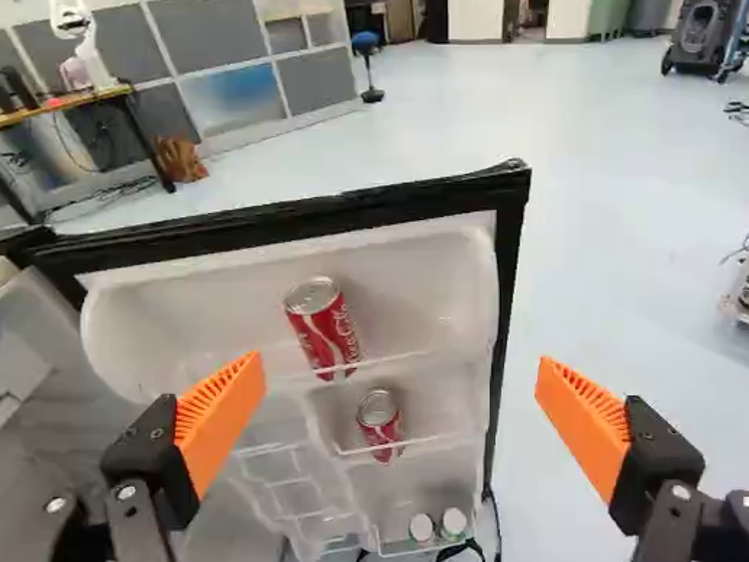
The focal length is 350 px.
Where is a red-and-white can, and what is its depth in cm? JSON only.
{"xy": [317, 310], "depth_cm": 31.0}
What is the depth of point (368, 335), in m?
0.411
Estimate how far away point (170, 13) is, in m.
2.593
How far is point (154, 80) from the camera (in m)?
2.697
